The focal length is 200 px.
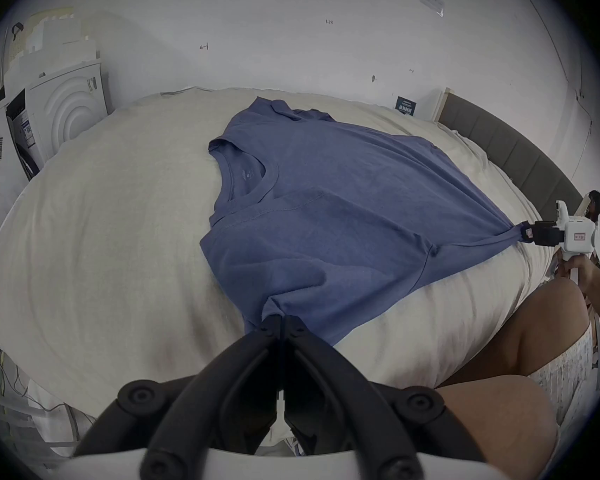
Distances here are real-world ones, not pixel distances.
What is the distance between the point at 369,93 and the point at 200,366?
56.19 inches

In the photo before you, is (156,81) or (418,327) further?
(156,81)

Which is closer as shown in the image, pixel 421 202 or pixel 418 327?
pixel 418 327

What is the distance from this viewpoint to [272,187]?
24.5 cm

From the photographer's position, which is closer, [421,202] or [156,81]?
[421,202]

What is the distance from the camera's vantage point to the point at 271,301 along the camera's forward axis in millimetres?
135

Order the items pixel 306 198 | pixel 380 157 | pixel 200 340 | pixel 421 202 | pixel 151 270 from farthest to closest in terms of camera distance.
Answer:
pixel 380 157 → pixel 421 202 → pixel 306 198 → pixel 151 270 → pixel 200 340

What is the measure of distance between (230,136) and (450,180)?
19.32 inches

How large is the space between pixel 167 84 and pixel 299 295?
1282 millimetres

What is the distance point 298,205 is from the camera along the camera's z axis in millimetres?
227

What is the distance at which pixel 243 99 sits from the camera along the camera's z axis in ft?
1.871

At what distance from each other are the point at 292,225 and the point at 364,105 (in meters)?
0.977

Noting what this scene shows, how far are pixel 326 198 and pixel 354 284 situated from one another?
11.4cm

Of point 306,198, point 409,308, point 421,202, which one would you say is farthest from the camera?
point 421,202

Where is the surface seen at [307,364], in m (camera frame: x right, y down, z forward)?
(0.003, 0.048, 0.068)

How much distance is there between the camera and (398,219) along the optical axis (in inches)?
10.05

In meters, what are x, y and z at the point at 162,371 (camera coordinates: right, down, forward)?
(-0.102, 0.102, 0.105)

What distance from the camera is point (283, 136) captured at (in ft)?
1.111

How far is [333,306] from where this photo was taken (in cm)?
15.5

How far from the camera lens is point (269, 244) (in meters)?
0.178

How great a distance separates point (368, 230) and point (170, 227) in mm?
226

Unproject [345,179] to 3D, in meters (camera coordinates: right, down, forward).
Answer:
(0.070, -0.091, 0.289)

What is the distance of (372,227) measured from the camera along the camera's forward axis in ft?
0.757
